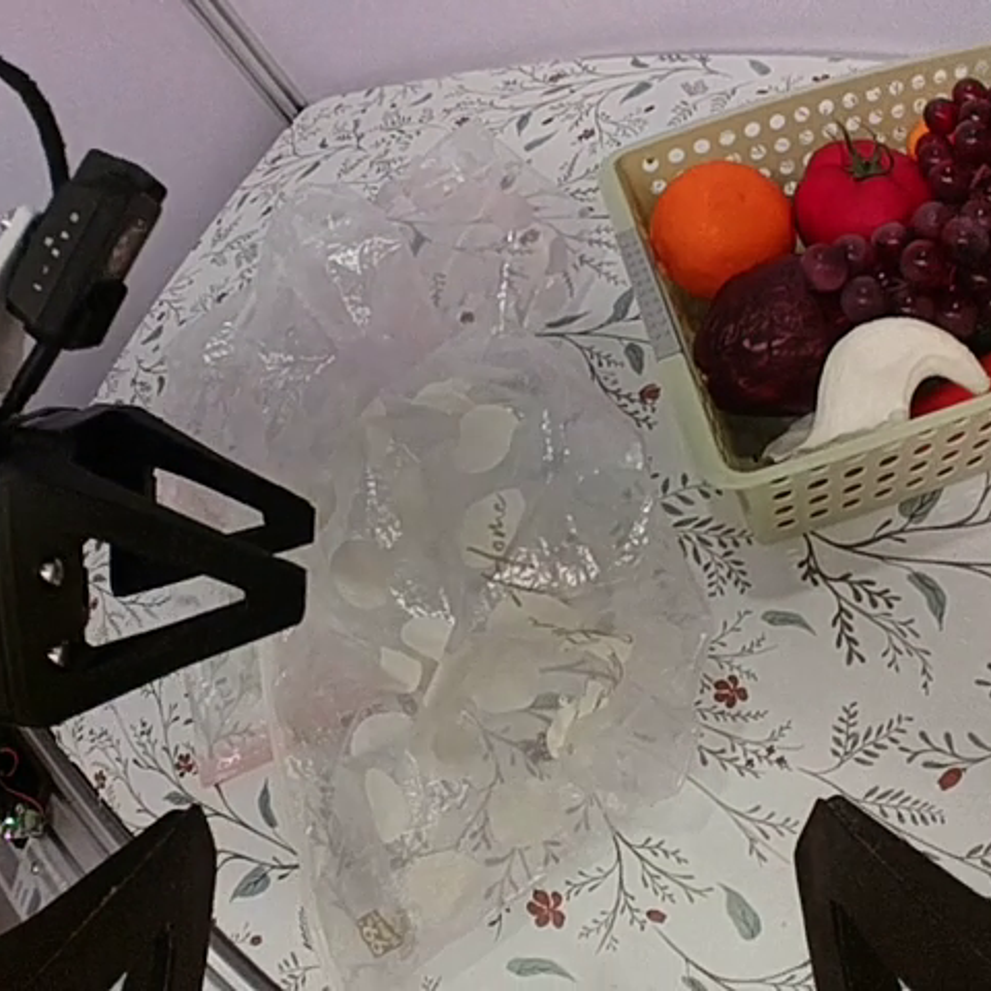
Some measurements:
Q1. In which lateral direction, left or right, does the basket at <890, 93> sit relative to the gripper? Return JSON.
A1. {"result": "right"}

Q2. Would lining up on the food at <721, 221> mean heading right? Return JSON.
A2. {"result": true}

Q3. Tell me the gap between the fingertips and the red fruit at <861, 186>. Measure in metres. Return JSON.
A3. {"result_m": 0.32}

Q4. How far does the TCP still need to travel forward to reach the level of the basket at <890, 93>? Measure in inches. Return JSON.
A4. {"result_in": 12}

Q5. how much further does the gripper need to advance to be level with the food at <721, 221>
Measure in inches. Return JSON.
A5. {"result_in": 11}

